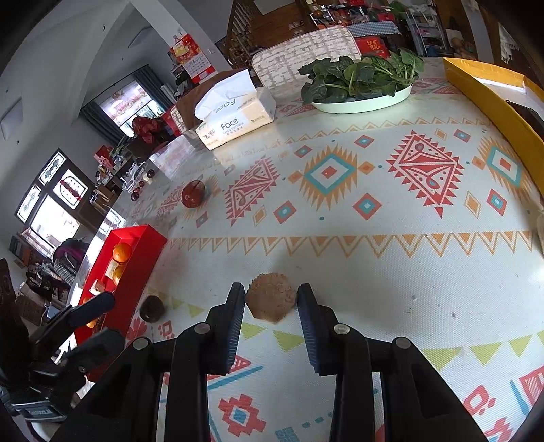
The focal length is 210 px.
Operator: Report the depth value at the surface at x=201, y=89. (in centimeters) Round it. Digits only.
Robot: 74
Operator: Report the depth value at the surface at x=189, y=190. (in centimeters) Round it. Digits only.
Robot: 25
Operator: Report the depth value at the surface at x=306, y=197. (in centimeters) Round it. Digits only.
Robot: 18
